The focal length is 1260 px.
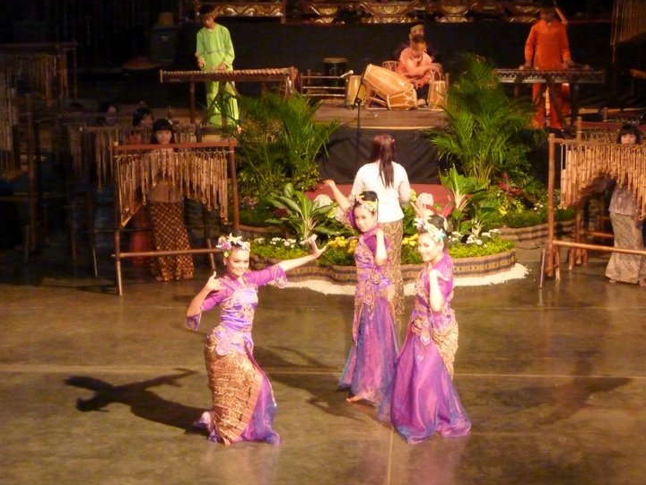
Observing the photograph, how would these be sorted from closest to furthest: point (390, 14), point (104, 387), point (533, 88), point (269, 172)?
point (104, 387) → point (269, 172) → point (533, 88) → point (390, 14)

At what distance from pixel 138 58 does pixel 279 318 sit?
1334 centimetres

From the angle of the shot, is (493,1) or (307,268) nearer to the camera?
(307,268)

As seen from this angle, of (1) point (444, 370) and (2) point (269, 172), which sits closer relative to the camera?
(1) point (444, 370)

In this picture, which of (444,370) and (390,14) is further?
(390,14)

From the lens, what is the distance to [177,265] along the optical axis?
12.6m

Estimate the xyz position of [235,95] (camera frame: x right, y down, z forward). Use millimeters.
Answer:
(-1058, -1774, 15175)

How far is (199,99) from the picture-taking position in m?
21.6

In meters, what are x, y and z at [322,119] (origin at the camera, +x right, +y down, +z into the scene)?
(-0.01, -1.56, 15.97)

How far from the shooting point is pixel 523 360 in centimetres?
990

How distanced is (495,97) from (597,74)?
186 cm

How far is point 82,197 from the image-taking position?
53.2 ft

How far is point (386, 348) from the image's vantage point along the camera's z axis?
346 inches

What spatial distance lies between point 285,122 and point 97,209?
3.52 meters

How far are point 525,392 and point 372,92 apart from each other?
28.7 feet

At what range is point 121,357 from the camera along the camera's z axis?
10.1 meters

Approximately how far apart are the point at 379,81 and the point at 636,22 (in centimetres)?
448

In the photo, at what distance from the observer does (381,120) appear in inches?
622

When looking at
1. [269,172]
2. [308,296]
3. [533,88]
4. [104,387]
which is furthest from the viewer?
[533,88]

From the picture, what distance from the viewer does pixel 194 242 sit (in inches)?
555

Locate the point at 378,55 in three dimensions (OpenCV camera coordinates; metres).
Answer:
(0.90, -3.04, 20.37)

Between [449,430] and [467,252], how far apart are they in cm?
443

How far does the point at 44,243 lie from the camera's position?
14.3 meters
